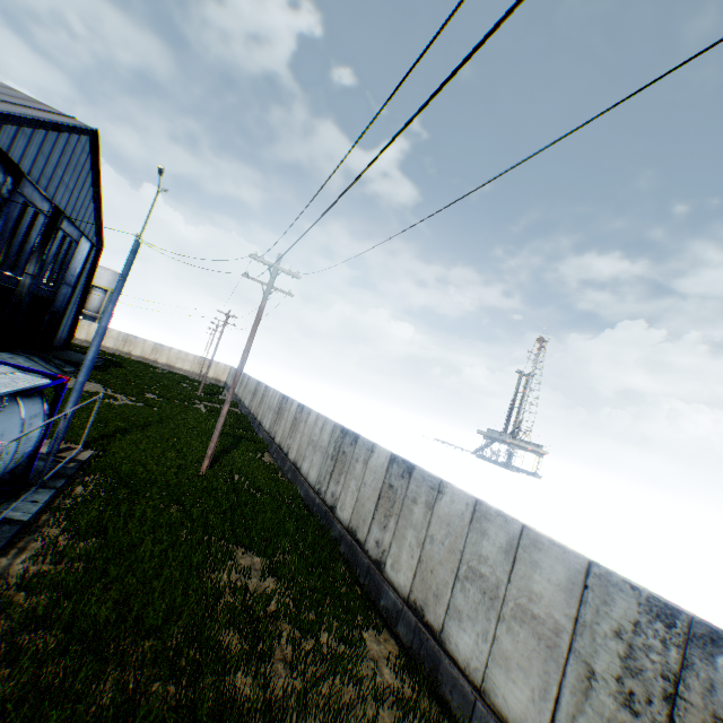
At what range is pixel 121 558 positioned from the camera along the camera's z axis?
7.48 meters

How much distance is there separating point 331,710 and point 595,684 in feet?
13.1

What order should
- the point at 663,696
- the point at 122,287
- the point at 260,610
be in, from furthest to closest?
the point at 122,287, the point at 260,610, the point at 663,696

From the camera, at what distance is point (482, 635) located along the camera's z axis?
6.57m

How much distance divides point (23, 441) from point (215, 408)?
84.0ft

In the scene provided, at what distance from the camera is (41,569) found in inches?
267

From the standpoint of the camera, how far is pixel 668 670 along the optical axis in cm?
438

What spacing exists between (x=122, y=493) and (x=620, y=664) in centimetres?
1230

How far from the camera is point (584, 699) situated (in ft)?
16.4

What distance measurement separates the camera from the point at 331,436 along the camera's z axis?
15.3 metres

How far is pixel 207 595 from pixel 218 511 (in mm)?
4332

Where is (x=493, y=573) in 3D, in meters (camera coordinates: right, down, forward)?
(2.48, 3.98, 6.80)

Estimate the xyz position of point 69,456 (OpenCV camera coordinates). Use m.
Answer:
(-9.53, 3.12, 11.80)

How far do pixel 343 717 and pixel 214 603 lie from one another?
3176 mm

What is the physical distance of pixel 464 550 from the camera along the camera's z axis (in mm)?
7523

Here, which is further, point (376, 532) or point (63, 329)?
point (63, 329)

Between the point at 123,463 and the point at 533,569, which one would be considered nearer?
the point at 533,569

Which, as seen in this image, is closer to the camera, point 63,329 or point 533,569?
point 533,569

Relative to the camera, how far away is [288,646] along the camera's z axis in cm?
714

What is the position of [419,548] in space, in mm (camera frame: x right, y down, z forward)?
(1397, 4489, 8680)

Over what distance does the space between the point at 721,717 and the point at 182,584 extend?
325 inches

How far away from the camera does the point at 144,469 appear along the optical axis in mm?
12523

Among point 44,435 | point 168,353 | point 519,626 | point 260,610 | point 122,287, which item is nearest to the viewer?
point 519,626
